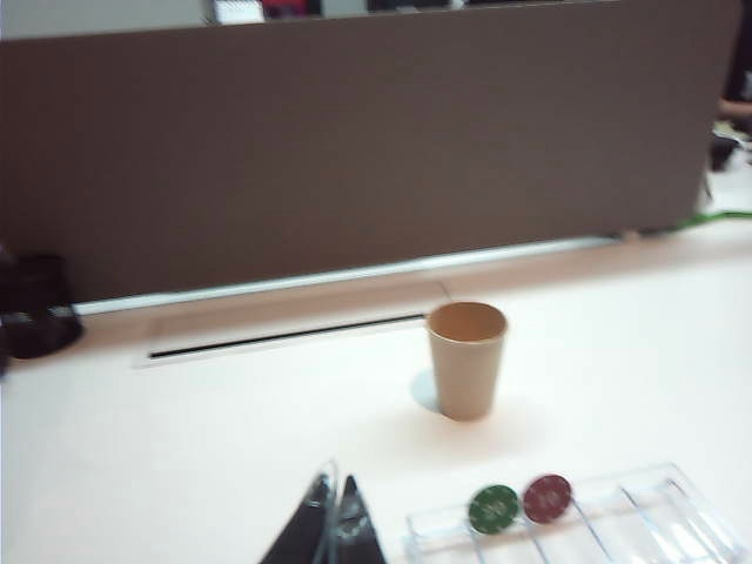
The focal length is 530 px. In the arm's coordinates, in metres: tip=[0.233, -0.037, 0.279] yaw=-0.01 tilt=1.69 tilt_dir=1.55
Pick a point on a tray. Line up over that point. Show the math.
Tray: pixel (658, 518)
Spot straight below the gripper: below the picture
Gap right in the picture ~ 0.175 m
Gap up in the picture ~ 0.220 m
Picture right, in the arm's axes = (cos(yaw), sin(yaw)) = (cos(-0.01), sin(-0.01)) = (1.000, -0.010)
Picture up, in the arm's axes = (-sin(yaw), cos(yaw)) = (0.010, 1.000)
Move = gap right * picture right + gap up * picture up = 0.175 * (1.000, -0.010) + 0.220 * (0.010, 1.000) = (0.177, 0.218) m
Goal = tip + move = (0.233, -0.037) + (0.177, 0.218) = (0.410, 0.181) m
Length of the move = sqrt(0.177**2 + 0.218**2) = 0.281 m
Lined up to begin with (within 0.02 m)? 0.281 >= 0.02, so no
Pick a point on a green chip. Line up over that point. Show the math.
Green chip: pixel (494, 508)
Spot straight below the gripper: below the picture
Gap right in the picture ~ 0.058 m
Gap up in the picture ~ 0.215 m
Picture right, in the arm's axes = (cos(yaw), sin(yaw)) = (cos(-0.01), sin(-0.01)) = (1.000, -0.010)
Picture up, in the arm's axes = (-sin(yaw), cos(yaw)) = (0.010, 1.000)
Move = gap right * picture right + gap up * picture up = 0.058 * (1.000, -0.010) + 0.215 * (0.010, 1.000) = (0.060, 0.214) m
Goal = tip + move = (0.233, -0.037) + (0.060, 0.214) = (0.293, 0.177) m
Length of the move = sqrt(0.060**2 + 0.214**2) = 0.222 m
Lined up to begin with (within 0.02 m)? 0.222 >= 0.02, so no
